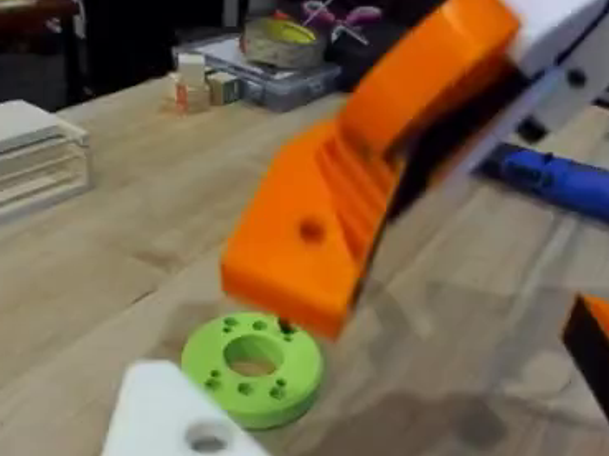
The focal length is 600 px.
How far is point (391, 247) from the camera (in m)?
0.526
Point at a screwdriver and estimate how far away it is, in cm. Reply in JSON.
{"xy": [585, 182], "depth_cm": 58.7}
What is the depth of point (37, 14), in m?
1.401
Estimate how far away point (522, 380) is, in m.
0.408
